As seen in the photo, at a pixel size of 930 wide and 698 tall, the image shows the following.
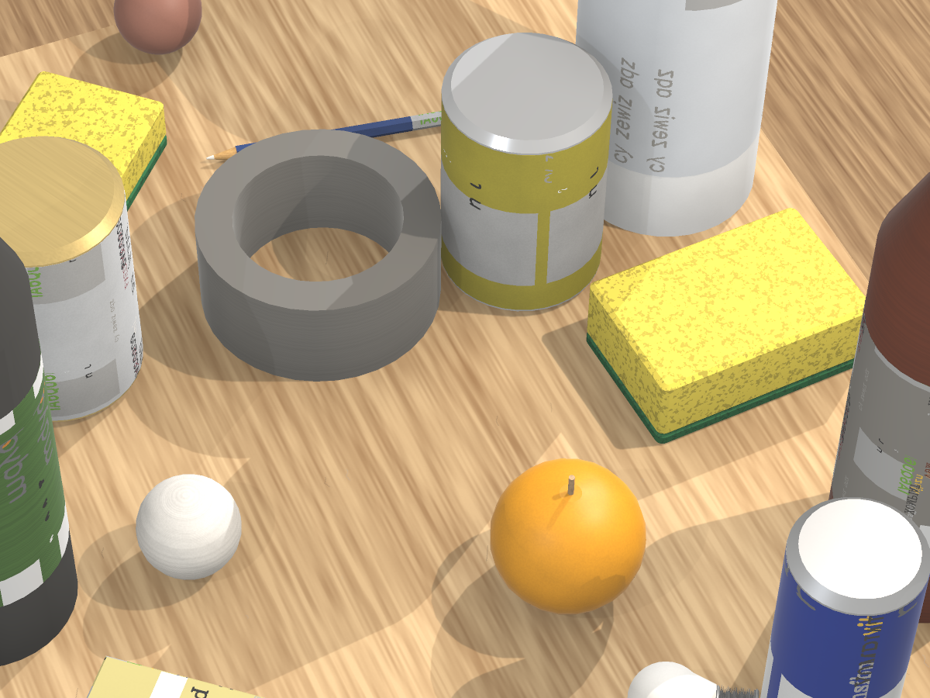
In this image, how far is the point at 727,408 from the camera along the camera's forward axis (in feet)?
4.016

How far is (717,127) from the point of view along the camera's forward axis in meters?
1.251

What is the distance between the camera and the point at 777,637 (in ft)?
3.458

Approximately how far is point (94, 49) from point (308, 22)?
0.106 metres

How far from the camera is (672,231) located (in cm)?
129.8

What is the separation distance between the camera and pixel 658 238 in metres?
1.300

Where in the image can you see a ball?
(188,526)

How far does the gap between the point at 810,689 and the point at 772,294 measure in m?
0.231

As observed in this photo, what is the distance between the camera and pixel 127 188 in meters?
1.296

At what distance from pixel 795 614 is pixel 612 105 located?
1.007 ft

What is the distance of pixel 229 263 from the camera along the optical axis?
122.2cm

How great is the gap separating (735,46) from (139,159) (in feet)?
0.936

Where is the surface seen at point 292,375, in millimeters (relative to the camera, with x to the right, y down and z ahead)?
(-76, 12, 1240)

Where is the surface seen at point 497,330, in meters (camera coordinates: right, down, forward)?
(0.014, -0.008, 1.262)

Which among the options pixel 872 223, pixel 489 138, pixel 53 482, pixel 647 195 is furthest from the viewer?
pixel 872 223

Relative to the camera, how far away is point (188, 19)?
135.1 centimetres

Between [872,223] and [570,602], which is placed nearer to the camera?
[570,602]

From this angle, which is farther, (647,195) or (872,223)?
(872,223)
